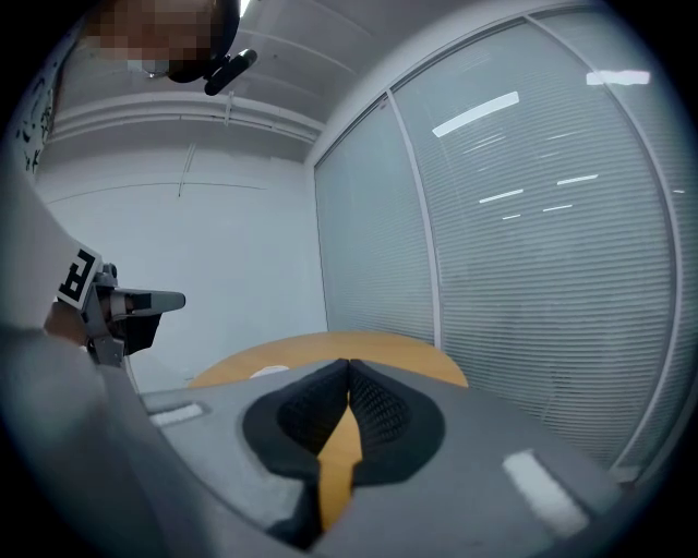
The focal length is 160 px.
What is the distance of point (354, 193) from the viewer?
1.188m

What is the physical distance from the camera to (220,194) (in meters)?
1.318

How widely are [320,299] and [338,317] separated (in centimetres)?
31.1

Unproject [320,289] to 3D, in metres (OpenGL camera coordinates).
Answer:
(-0.302, -0.117, -1.634)

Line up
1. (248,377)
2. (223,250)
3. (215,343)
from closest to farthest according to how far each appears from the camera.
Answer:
1. (248,377)
2. (215,343)
3. (223,250)

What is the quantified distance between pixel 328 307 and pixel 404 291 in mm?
867

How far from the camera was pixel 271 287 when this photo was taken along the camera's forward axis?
152.9cm

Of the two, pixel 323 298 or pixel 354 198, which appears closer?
pixel 354 198

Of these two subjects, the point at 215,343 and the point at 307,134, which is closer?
the point at 215,343

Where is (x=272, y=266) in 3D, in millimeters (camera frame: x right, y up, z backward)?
(-784, 113, -1563)

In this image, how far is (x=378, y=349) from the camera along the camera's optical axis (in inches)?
27.93

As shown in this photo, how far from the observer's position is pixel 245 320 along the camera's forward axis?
4.449 ft

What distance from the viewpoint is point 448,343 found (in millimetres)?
706

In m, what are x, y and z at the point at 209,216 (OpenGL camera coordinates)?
(-1.349, 0.593, -1.250)

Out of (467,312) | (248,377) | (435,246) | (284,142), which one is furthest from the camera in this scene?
(284,142)

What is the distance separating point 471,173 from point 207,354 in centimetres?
221.9

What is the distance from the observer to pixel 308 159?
70.95 inches

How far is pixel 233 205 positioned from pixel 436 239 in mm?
1817

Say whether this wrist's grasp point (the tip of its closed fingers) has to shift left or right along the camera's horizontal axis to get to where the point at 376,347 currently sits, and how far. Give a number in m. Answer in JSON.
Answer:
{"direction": "right", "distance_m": 0.133}

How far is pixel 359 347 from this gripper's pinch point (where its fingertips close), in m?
0.722

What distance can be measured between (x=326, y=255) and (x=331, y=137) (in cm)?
125.2

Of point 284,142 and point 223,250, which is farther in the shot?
point 284,142

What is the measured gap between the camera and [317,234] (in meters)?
1.660

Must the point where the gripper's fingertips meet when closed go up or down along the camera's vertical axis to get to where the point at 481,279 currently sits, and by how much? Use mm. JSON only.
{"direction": "up", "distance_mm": 45}

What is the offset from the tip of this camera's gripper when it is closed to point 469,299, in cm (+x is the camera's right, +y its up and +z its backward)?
(53.4, -4.2, -52.6)

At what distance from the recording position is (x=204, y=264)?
3.929 ft

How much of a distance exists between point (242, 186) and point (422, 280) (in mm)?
1936
